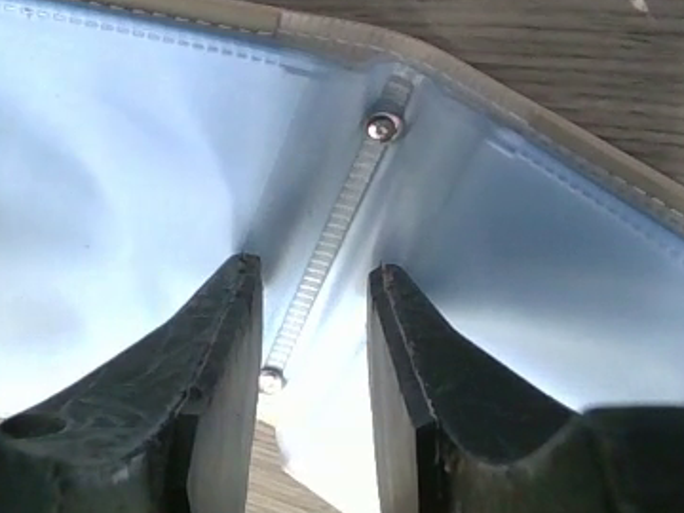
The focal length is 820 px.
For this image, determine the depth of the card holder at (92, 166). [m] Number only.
0.132
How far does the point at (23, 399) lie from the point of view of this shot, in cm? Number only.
16.5
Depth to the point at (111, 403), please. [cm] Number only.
8.2
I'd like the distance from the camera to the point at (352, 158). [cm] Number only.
13.6
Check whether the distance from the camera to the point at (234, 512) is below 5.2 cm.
Nope
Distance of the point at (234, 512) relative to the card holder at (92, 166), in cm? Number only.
5.8
